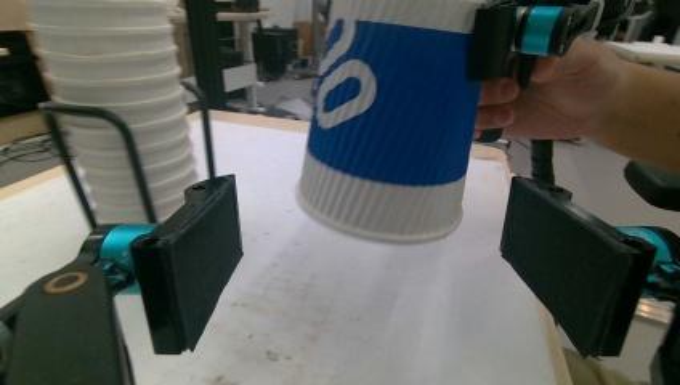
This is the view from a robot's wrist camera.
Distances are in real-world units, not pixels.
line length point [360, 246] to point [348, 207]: 18.2 cm.
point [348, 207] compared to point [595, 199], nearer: Point [348, 207].
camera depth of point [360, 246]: 30.8 cm.
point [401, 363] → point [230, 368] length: 10.1 cm.
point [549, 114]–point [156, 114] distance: 26.2 cm.
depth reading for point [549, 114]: 23.1 cm.
